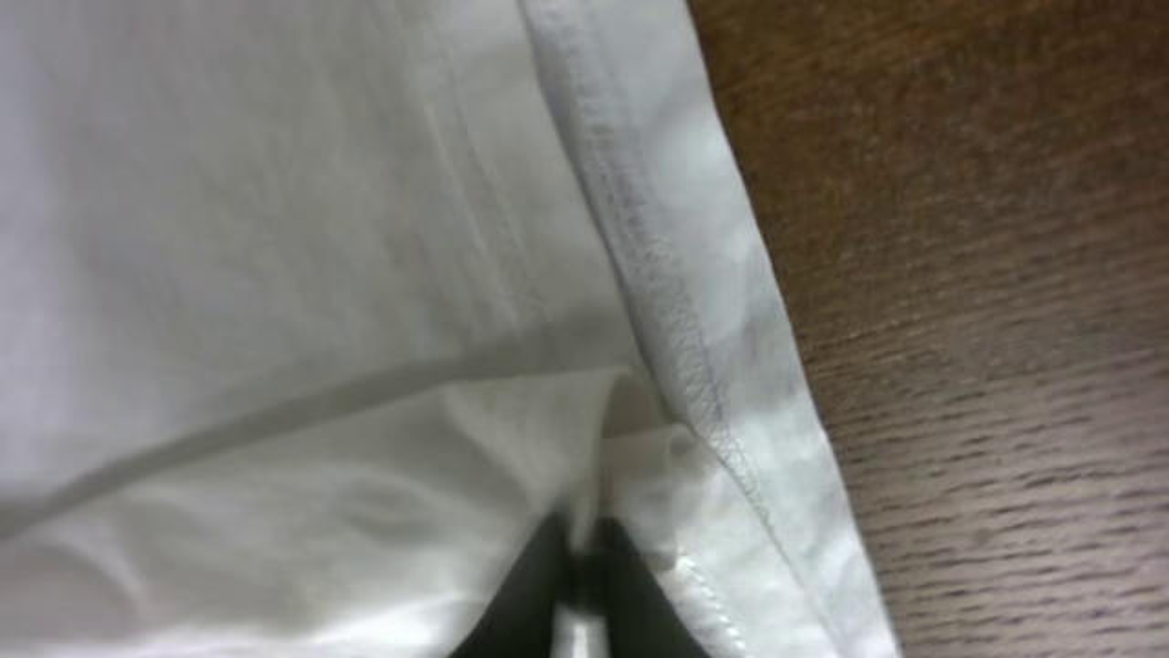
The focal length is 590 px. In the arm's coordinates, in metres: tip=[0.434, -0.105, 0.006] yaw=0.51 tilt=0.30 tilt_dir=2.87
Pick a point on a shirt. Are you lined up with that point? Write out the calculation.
Shirt: pixel (276, 275)
Going straight down, the gripper lands at: (586, 522)
Error right in the image ≈ -0.064 m
Error up in the image ≈ 0.039 m
Image right, in the arm's axes = (cos(yaw), sin(yaw)) = (cos(0.51), sin(0.51)) = (0.873, 0.488)
Image up, in the arm's axes = (-sin(yaw), cos(yaw)) = (-0.488, 0.873)
Move = error right × image right + error up × image up = -0.064 × (0.873, 0.488) + 0.039 × (-0.488, 0.873) = (-0.075, 0.003) m
Target = tip + move = (0.434, -0.105) + (-0.075, 0.003) = (0.359, -0.102) m
Distance to move = √((-0.075)² + 0.003²) = 0.075 m
Lined up (within 0.02 m)? 0.075 ≥ 0.02, so no
